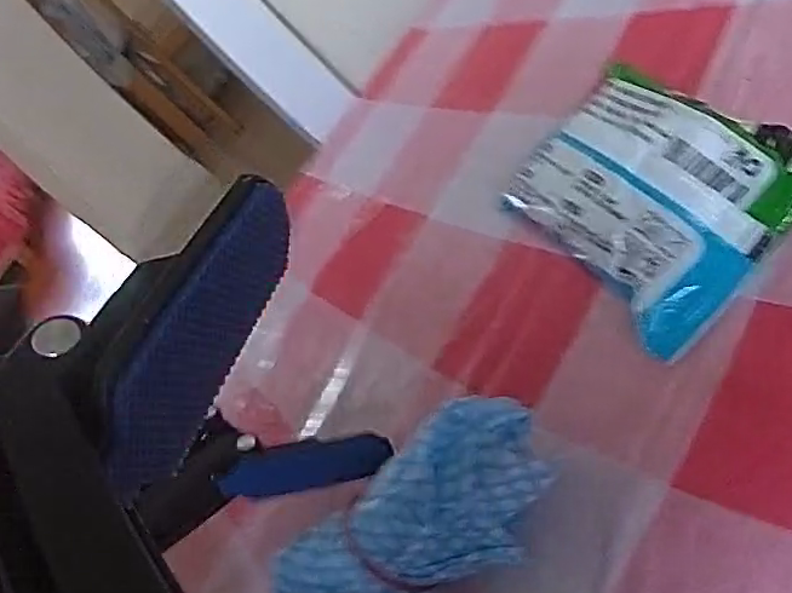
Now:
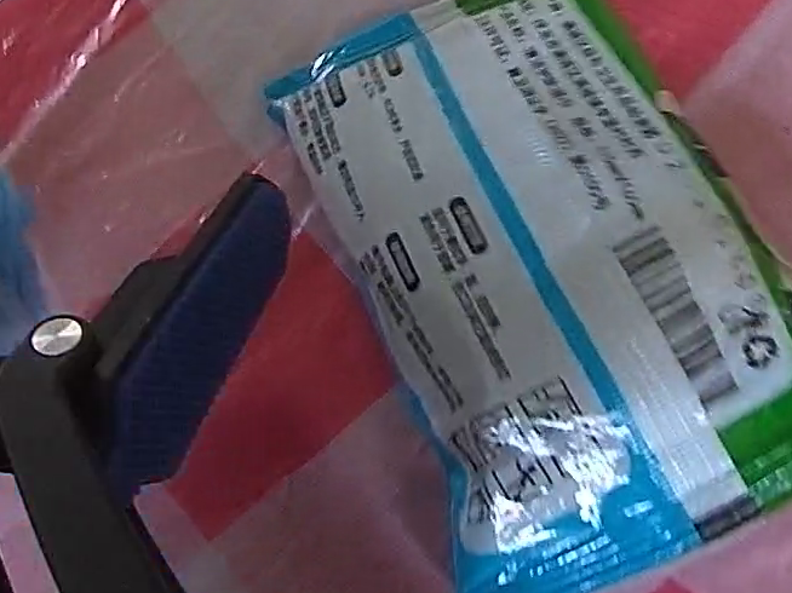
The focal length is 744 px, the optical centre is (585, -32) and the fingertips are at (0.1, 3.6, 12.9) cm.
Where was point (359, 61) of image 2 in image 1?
[534, 157]
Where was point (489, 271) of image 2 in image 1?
[608, 188]
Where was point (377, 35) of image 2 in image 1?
[540, 145]
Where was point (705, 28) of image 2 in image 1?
[697, 59]
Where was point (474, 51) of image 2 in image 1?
[581, 121]
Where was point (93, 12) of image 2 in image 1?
[395, 234]
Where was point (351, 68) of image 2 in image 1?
[532, 161]
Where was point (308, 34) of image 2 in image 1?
[511, 170]
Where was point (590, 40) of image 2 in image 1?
[634, 90]
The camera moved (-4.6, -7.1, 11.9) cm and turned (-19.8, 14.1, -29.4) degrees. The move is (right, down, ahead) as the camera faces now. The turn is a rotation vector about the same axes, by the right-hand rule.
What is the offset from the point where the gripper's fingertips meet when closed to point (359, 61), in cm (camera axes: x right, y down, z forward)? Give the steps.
Same point in image 1: (534, 157)
Lens distortion: small
With the camera's turn undone = (534, 157) rotated by (19.8, -14.1, 29.4) degrees = (327, -191)
Parallax in y = -191 - 61 = -252 px
Pixels from centre = -191 - (-32) = -159 px
Depth = (focal length · move down - pixels from centre · move ahead) / parallax = (744 · (-7.1) - (-159) · 11.9) / (-252) = (-5282.4 - (-1892.1)) / (-252) = -3390.3 / (-252) = 13.5 cm
Right of the camera ≈ -4.3 cm
Down from the camera ≈ 1.7 cm
Offset = (right, down, depth) - fingertips = (-4.3, 1.7, 13.5) - (0.1, 3.6, 12.9) = (-4.4, -1.9, 0.6) cm
Is that point where the fingertips would close? maybe
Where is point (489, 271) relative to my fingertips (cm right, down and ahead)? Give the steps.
Same point in image 1: (608, 188)
Lens distortion: large, but it mostly cancels out here
With the camera's turn undone = (608, 188) rotated by (19.8, -14.1, 29.4) degrees = (384, -126)
Parallax in y = -126 - 271 = -397 px
Pixels from centre = -126 - (-32) = -94 px
Depth = (focal length · move down - pixels from centre · move ahead) / parallax = (744 · (-7.1) - (-94) · 11.9) / (-397) = (-5282.4 - (-1118.6)) / (-397) = -4163.8 / (-397) = 10.5 cm
Right of the camera ≈ -1.4 cm
Down from the camera ≈ 4.6 cm
Offset = (right, down, depth) - fingertips = (-1.4, 4.6, 10.5) - (0.1, 3.6, 12.9) = (-1.5, 1.0, -2.4) cm
Is that point where the fingertips would close? maybe
